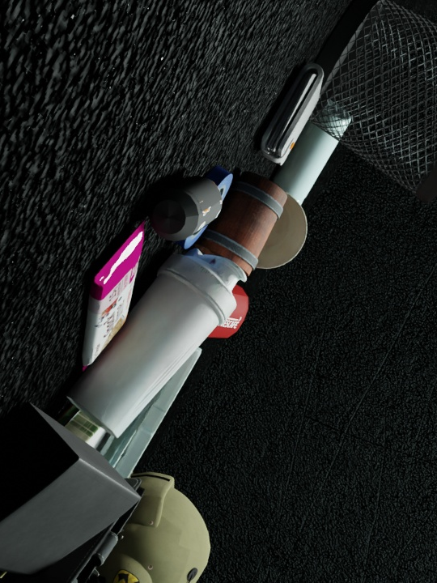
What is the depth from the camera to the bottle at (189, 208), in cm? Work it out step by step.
Opposite edges: (155, 232), (216, 185)
True size parallel to the image plane ≈ 6.9 cm
Size in pixels = sqrt((216 - 155)^2 + (232 - 185)^2) = 77 px
Focal length ≈ 740 px
Distance from the camera = focal length * true size / size in pixels = 740 * 6.9 / 77 = 66.3 cm
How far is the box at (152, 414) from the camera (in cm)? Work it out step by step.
Opposite edges: (199, 348), (122, 477)
True size parallel to the image plane ≈ 18.5 cm
Size in pixels = sqrt((199 - 122)^2 + (477 - 348)^2) = 150 px
Distance from the camera = focal length * true size / size in pixels = 740 * 18.5 / 150 = 91.3 cm
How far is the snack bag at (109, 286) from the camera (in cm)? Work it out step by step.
Opposite edges: (144, 221), (82, 369)
True size parallel to the image plane ≈ 14.5 cm
Size in pixels = sqrt((144 - 82)^2 + (369 - 221)^2) = 160 px
Distance from the camera = focal length * true size / size in pixels = 740 * 14.5 / 160 = 67.1 cm
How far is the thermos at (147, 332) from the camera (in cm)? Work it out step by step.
Opposite edges: (224, 257), (95, 419)
True size parallel to the image plane ≈ 22.5 cm
Size in pixels = sqrt((224 - 95)^2 + (419 - 257)^2) = 207 px
Distance from the camera = focal length * true size / size in pixels = 740 * 22.5 / 207 = 80.4 cm
